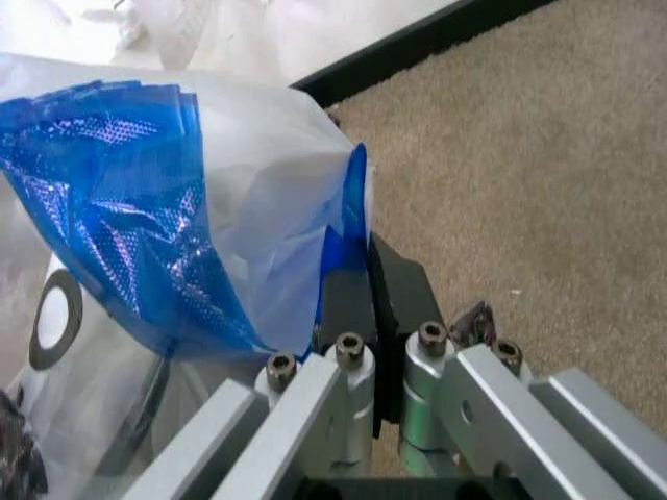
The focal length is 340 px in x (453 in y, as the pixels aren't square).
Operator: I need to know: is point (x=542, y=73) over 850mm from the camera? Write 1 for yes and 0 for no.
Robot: 0
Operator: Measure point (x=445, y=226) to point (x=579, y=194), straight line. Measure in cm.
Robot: ~14.1cm
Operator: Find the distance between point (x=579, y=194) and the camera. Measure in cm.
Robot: ~35.9cm
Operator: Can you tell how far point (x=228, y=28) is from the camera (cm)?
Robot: ~43.9cm
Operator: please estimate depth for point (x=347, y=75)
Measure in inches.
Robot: ~19.7in
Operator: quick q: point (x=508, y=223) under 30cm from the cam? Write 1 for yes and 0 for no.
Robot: 0
